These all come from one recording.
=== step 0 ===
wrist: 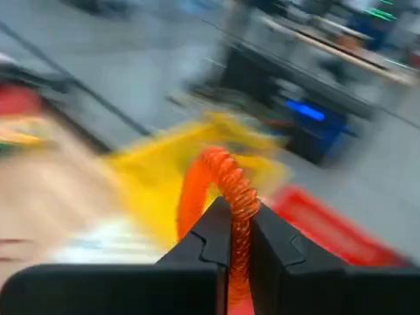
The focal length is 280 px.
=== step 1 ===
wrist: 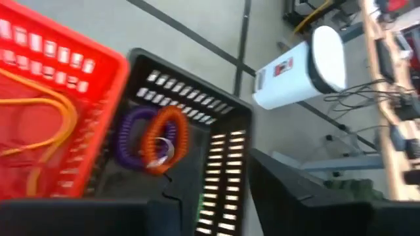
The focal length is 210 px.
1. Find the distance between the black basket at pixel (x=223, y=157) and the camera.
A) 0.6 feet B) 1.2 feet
A) 0.6 feet
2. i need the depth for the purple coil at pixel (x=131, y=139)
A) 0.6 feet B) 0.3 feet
A) 0.6 feet
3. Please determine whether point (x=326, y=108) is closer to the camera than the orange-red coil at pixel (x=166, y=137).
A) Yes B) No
B) No
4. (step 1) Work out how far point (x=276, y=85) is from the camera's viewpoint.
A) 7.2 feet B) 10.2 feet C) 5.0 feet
C) 5.0 feet
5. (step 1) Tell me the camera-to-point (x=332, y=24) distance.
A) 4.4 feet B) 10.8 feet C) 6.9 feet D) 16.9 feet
C) 6.9 feet
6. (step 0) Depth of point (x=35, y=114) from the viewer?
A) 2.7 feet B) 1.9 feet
B) 1.9 feet
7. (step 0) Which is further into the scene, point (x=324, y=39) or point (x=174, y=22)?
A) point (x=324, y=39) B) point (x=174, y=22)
B) point (x=174, y=22)
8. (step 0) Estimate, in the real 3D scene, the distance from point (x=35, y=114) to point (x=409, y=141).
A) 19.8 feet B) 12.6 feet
B) 12.6 feet
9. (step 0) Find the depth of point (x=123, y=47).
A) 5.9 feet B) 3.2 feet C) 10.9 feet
C) 10.9 feet
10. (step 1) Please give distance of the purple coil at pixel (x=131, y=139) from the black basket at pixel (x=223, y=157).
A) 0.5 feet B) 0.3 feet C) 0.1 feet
B) 0.3 feet
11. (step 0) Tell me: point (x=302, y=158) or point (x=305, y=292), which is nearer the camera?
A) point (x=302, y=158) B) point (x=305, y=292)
B) point (x=305, y=292)
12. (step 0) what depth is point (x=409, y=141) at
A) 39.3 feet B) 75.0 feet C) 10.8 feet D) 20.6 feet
C) 10.8 feet
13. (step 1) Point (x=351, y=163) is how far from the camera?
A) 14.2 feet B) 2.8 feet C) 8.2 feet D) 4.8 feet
D) 4.8 feet
